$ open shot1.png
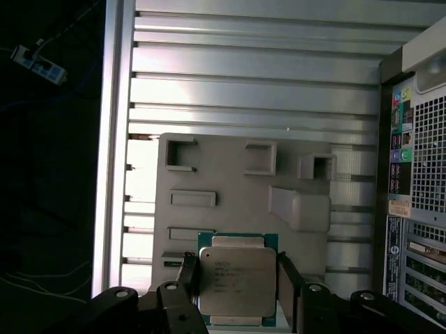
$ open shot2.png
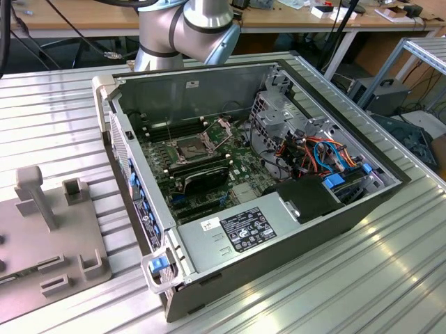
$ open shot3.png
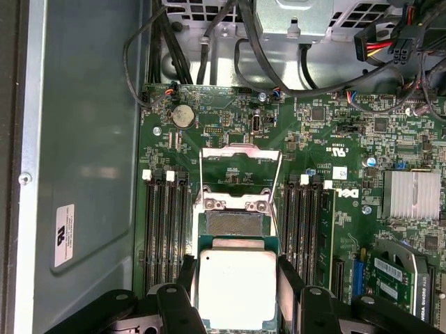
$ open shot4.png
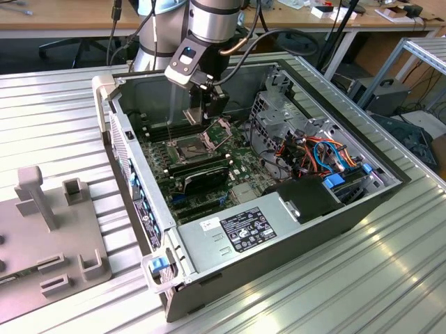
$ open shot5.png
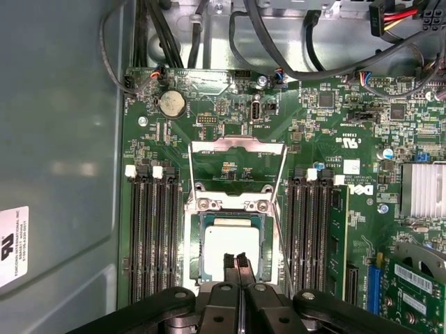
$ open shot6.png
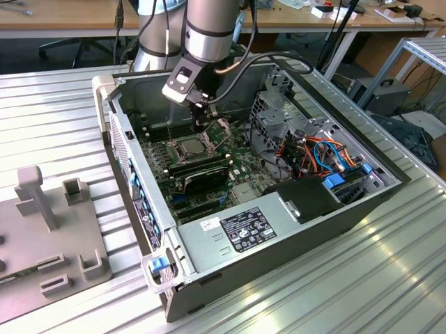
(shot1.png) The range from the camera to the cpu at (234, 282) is 15 cm.
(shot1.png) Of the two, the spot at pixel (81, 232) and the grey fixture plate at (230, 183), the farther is the spot at pixel (81, 232).
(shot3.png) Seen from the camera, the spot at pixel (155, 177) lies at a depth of 24 cm.
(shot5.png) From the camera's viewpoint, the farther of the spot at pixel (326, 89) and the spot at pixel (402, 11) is the spot at pixel (326, 89).
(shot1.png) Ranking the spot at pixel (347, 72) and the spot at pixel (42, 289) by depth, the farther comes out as the spot at pixel (42, 289).
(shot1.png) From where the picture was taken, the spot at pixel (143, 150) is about 35 cm away.
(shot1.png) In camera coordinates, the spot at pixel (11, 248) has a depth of 119 cm.
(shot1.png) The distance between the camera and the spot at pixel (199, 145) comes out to 35 cm.
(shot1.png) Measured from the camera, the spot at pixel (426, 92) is 28 cm away.
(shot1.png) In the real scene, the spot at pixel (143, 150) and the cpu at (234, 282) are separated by 25 cm, point to point.
